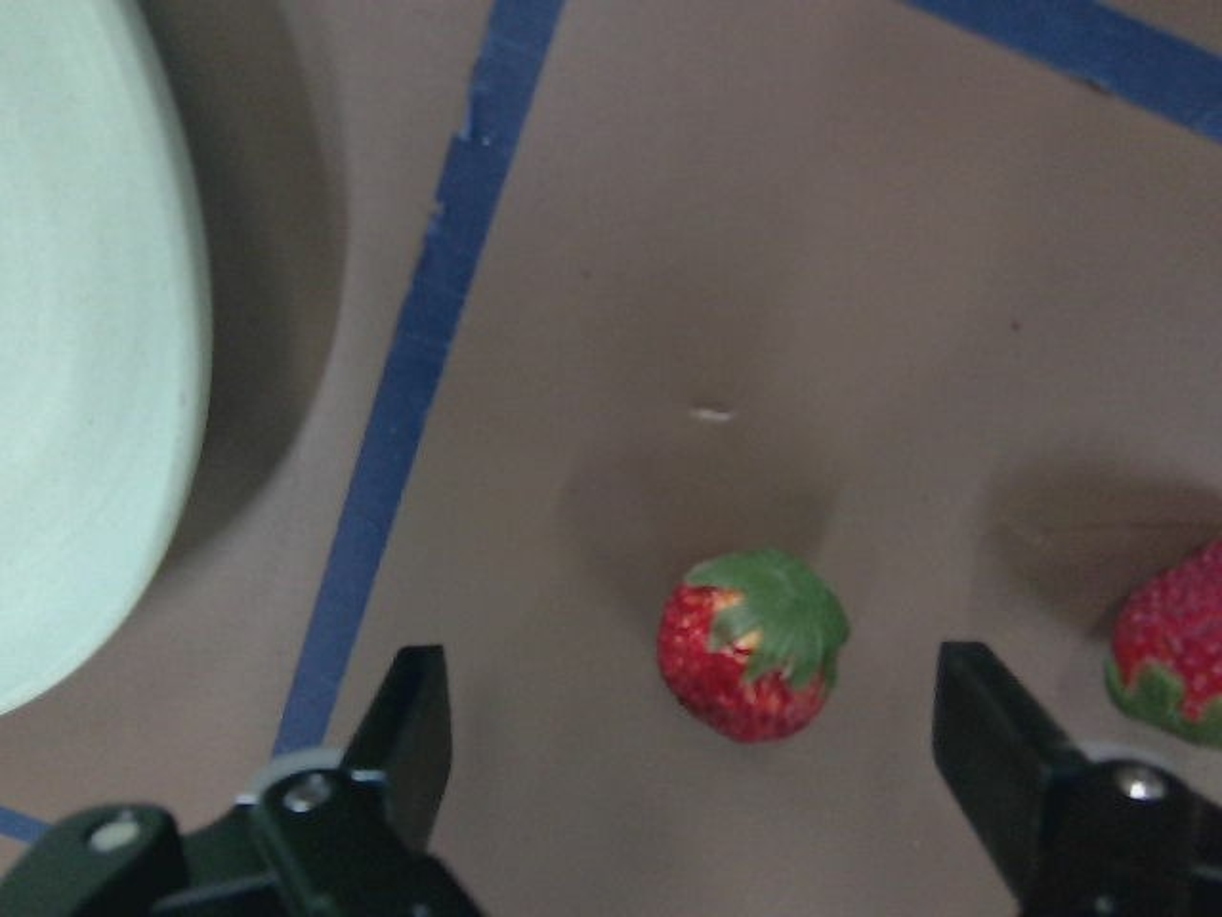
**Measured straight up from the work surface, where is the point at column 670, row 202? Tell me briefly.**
Its height is 0.0 cm.

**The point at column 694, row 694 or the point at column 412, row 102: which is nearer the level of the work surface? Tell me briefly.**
The point at column 412, row 102 is lower.

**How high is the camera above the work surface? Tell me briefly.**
The camera is at 14.3 cm.

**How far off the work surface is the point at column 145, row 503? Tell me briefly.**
Its height is 1.7 cm.

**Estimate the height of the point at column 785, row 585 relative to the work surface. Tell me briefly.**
Its height is 1.5 cm.

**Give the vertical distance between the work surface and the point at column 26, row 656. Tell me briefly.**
It's 2.2 cm up.

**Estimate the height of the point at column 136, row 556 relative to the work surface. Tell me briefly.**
It's 2.0 cm up.

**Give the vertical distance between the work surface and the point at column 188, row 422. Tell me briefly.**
It's 1.8 cm up.

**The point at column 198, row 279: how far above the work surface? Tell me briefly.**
Its height is 1.5 cm.

